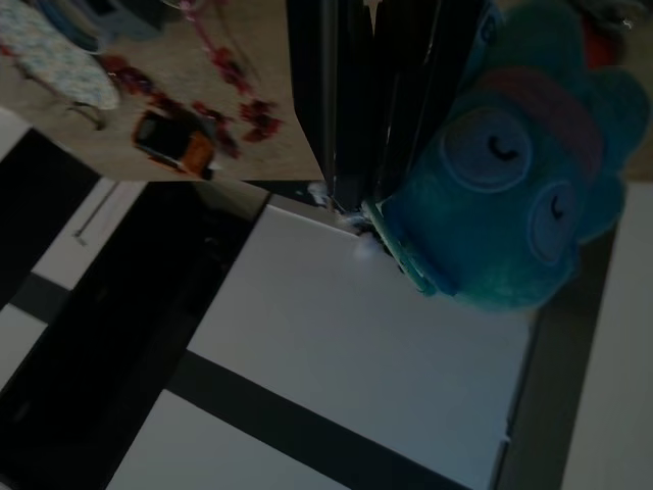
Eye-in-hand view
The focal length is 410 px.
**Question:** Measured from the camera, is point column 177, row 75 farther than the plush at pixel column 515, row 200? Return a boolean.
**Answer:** True

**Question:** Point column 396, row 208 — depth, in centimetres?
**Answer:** Roughly 11 cm from the viewpoint.

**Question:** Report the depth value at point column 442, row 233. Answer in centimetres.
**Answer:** Close to 11 cm.

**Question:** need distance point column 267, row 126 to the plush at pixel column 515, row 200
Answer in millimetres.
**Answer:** Looks like 416 mm.

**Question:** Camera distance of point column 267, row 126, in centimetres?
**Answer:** I'd estimate 48 cm.

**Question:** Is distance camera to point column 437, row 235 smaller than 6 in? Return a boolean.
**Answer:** True

